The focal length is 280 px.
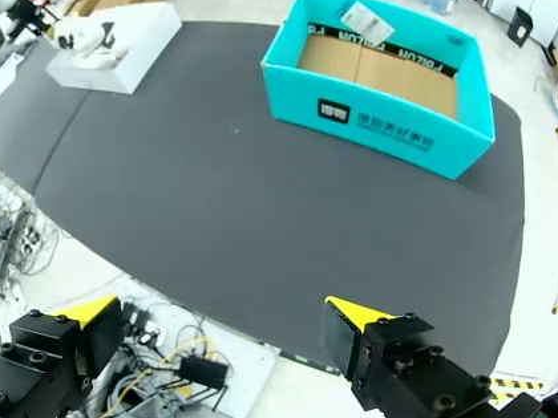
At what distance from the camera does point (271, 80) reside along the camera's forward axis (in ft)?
1.452

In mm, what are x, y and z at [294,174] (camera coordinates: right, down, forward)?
(29, -64, 522)

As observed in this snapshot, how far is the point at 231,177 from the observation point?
53.0 centimetres

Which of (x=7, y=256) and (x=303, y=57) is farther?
(x=7, y=256)

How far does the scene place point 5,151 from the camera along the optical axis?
2.099 ft

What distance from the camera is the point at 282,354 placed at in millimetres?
1095

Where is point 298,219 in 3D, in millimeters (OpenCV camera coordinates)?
(34, 19, 497)

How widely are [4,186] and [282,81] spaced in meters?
2.305

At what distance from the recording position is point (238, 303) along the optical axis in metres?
0.464

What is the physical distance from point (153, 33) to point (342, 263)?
721mm

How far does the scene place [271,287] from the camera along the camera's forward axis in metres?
0.468

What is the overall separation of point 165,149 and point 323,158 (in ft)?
1.088

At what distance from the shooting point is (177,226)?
20.10 inches

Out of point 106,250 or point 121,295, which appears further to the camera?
point 121,295

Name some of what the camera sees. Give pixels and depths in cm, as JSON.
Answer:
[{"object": "sneaker", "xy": [89, 39], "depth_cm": 50.7}, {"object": "shoebox", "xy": [122, 43], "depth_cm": 61.1}, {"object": "teal box", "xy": [381, 76], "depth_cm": 56.4}]

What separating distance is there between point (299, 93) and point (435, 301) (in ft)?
1.437

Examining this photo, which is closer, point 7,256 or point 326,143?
point 326,143

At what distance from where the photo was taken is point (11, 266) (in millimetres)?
1281
